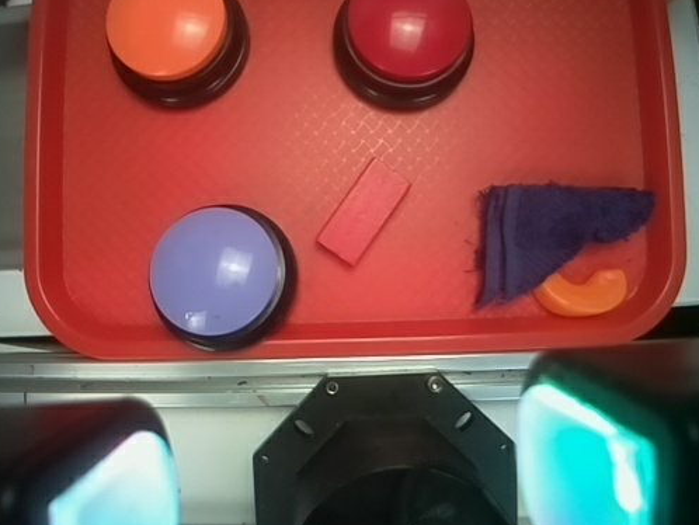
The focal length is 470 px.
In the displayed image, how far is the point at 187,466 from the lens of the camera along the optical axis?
29.1 centimetres

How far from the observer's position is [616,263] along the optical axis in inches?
11.54

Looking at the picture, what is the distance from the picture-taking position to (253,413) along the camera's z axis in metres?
0.29

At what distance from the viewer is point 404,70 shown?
0.26m

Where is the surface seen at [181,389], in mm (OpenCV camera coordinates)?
(-107, 81, 291)

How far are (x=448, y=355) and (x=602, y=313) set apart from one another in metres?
0.10

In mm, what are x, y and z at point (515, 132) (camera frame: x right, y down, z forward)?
(106, -83, 293)

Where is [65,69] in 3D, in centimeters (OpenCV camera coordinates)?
(-18.3, -12.4, 28.4)

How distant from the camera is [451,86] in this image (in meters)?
0.28

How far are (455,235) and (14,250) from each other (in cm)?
28.7

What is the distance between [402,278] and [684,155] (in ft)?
0.71

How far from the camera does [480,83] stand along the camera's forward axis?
0.29 meters

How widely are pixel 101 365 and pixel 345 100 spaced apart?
230 mm

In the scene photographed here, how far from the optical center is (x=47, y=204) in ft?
0.90

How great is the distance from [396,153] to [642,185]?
0.17 meters

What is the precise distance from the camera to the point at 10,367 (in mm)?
292

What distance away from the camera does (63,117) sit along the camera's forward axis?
0.930 feet

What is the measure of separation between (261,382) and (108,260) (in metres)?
0.12
